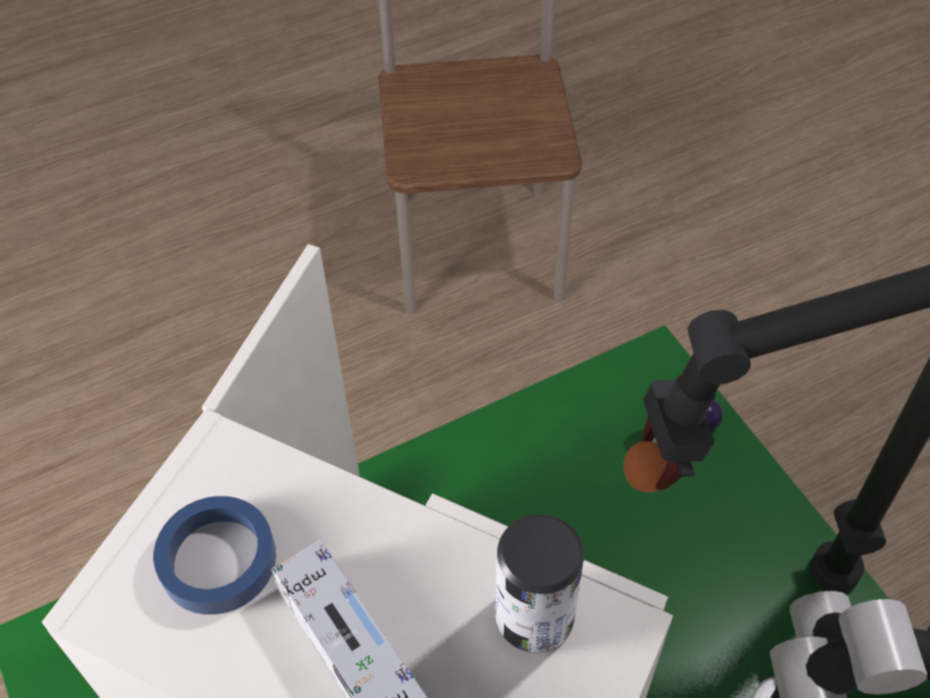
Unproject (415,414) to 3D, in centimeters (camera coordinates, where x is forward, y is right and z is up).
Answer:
(264.3, -11.8, -15.5)

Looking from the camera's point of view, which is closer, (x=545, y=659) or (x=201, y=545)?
(x=545, y=659)

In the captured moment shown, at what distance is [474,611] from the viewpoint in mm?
940

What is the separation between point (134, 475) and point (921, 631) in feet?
5.670

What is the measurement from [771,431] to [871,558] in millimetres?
364

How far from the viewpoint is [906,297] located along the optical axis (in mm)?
1159

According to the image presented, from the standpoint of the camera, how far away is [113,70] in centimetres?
342.1

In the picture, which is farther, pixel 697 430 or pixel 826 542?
pixel 826 542

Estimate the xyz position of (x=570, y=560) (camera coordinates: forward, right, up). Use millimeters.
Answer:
(833, 79, -158)

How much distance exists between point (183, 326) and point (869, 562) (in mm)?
1716

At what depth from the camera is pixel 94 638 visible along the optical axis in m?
0.930

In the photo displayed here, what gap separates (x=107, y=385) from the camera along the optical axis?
2706mm

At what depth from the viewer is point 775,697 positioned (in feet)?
4.952

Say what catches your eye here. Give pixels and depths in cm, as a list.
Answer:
- can [538,582]: 82.3 cm

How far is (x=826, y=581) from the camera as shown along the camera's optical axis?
66.19 inches

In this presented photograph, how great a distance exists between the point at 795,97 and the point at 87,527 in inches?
90.70

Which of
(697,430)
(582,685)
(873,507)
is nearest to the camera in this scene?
(582,685)

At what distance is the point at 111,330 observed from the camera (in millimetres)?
2809
